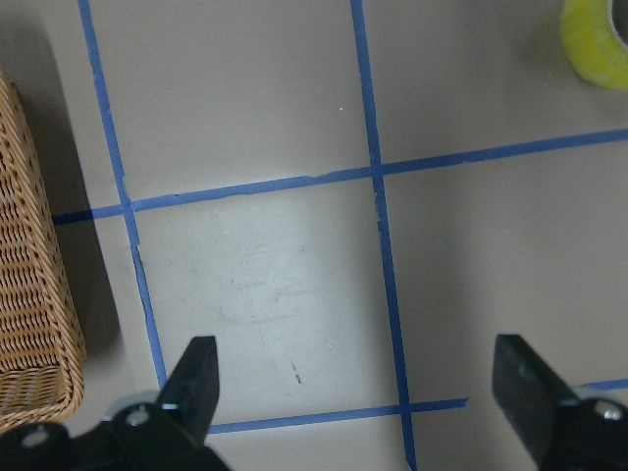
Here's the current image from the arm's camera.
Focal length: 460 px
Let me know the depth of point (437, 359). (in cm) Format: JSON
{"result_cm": 44.8}
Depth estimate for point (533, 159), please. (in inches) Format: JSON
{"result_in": 16.2}
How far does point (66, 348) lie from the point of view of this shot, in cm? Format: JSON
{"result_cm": 39.3}
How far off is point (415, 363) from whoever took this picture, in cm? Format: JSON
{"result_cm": 45.0}
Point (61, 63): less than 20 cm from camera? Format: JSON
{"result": false}
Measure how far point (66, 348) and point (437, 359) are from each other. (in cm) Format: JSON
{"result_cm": 33.7}
